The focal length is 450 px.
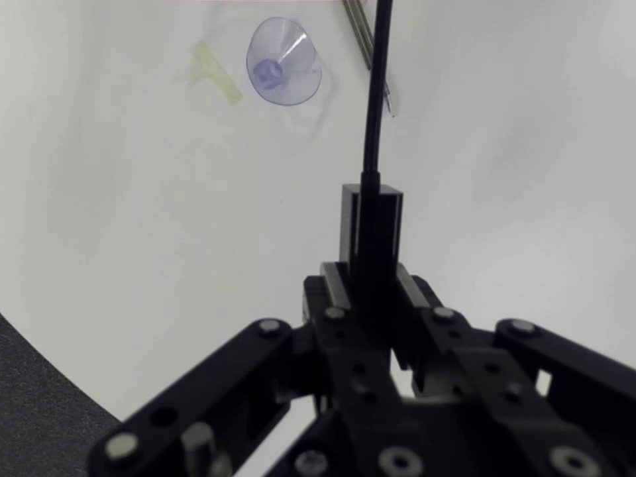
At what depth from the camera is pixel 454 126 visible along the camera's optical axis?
27.3cm

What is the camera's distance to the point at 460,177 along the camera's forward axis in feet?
0.947

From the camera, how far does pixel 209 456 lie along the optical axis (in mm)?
85

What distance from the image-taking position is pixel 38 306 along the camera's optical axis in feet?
0.991

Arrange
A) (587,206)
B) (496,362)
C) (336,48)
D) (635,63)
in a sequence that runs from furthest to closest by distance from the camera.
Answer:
(587,206) → (635,63) → (336,48) → (496,362)

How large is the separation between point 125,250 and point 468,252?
0.229 meters

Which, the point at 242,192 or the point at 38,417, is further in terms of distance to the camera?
the point at 38,417

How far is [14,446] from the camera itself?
4.594ft

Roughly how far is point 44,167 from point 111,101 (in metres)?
0.061

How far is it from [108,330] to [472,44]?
0.979ft

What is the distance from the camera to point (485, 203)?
0.980 ft

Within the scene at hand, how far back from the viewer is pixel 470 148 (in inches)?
11.03

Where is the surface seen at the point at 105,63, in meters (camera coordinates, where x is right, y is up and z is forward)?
(-0.115, 0.094, 0.235)

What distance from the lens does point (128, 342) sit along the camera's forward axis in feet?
1.065

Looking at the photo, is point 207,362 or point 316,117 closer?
point 207,362

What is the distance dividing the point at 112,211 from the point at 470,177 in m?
0.224

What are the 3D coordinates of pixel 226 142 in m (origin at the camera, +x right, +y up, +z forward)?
(-0.054, 0.057, 0.262)

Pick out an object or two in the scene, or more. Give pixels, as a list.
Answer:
- clear suction cup (285, 63)
- black cable (375, 99)
